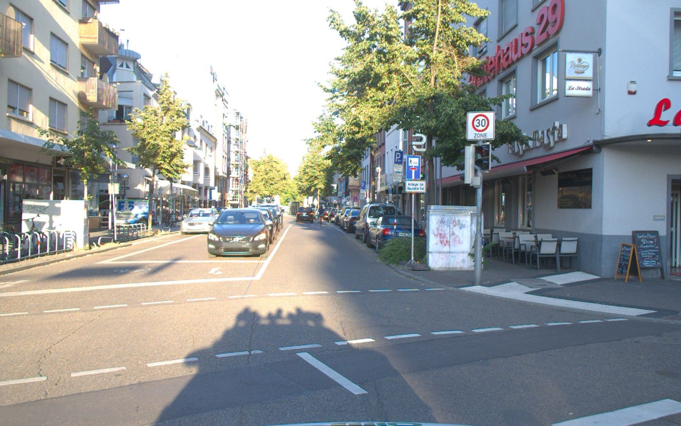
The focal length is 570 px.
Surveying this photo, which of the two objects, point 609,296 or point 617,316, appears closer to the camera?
point 617,316

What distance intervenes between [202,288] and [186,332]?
362 cm

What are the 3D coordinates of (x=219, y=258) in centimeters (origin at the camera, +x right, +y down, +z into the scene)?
(-370, 137, 1673)

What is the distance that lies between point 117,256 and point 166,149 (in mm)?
14402

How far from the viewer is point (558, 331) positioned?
745 cm

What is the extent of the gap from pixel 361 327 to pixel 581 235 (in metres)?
9.88

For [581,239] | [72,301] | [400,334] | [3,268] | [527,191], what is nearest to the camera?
[400,334]

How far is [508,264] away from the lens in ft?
52.4

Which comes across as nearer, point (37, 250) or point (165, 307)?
point (165, 307)

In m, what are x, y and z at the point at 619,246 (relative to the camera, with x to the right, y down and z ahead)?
(6.73, 0.87, 14.08)

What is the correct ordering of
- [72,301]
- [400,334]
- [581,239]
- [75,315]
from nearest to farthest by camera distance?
[400,334], [75,315], [72,301], [581,239]

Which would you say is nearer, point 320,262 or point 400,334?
point 400,334

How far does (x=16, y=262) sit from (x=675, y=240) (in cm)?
1851

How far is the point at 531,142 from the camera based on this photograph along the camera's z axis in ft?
55.1

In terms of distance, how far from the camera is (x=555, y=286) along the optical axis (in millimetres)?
11745

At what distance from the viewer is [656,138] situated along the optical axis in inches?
550

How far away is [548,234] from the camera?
1495 centimetres

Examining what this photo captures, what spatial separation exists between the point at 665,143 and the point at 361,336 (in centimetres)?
1103

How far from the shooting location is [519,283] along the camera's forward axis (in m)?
12.2

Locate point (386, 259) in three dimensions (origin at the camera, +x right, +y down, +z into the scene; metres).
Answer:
(1.21, 1.45, 17.36)

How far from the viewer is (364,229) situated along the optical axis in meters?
27.4

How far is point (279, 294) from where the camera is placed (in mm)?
10064

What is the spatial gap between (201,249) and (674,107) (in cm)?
1474
